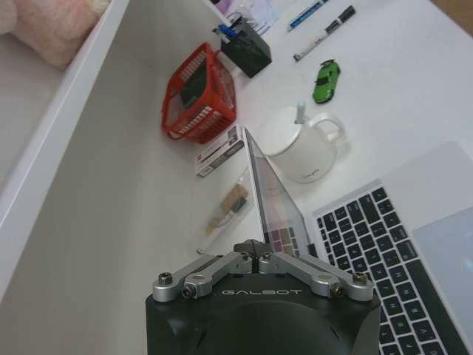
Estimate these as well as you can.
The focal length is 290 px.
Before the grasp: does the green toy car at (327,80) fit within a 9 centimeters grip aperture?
yep
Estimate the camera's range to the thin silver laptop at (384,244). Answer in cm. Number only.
34.5
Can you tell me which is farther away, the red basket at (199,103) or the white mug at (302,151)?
red basket
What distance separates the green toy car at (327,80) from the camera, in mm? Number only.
518
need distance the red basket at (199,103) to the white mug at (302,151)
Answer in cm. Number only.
31.2
